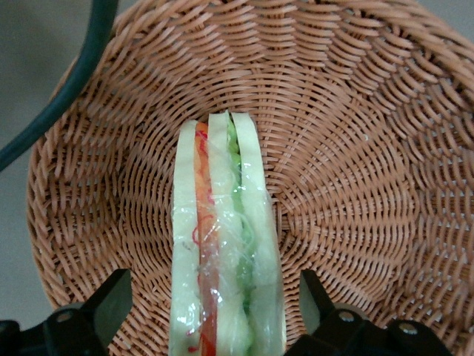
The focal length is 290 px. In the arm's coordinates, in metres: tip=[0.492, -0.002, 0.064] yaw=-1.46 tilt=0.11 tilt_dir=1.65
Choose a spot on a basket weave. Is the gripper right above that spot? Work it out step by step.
Basket weave: at (355, 170)
Spot straight below the gripper: (217, 273)
Error right in the image ≈ 0.086 m
Error up in the image ≈ 0.053 m
Image right, in the arm's axes = (cos(yaw), sin(yaw)) = (cos(-1.46), sin(-1.46)) = (0.111, -0.994)
Image up, in the arm's axes = (-sin(yaw), cos(yaw)) = (0.994, 0.111)
Move = error right × image right + error up × image up = 0.086 × (0.111, -0.994) + 0.053 × (0.994, 0.111) = (0.062, -0.080) m
Target = tip + move = (0.492, -0.002) + (0.062, -0.080) = (0.554, -0.082) m
Length of the move = √(0.062² + (-0.080)²) = 0.101 m
Lined up (within 0.02 m)? 0.101 ≥ 0.02, so no
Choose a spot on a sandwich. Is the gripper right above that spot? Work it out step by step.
Sandwich: at (226, 252)
Spot straight below the gripper: (217, 273)
Error right in the image ≈ 0.010 m
Error up in the image ≈ 0.025 m
Image right, in the arm's axes = (cos(yaw), sin(yaw)) = (cos(-1.46), sin(-1.46)) = (0.111, -0.994)
Image up, in the arm's axes = (-sin(yaw), cos(yaw)) = (0.994, 0.111)
Move = error right × image right + error up × image up = 0.010 × (0.111, -0.994) + 0.025 × (0.994, 0.111) = (0.026, -0.007) m
Target = tip + move = (0.492, -0.002) + (0.026, -0.007) = (0.518, -0.009) m
Length of the move = √(0.026² + (-0.007)²) = 0.027 m
Lined up (within 0.02 m)? 0.027 ≥ 0.02, so no
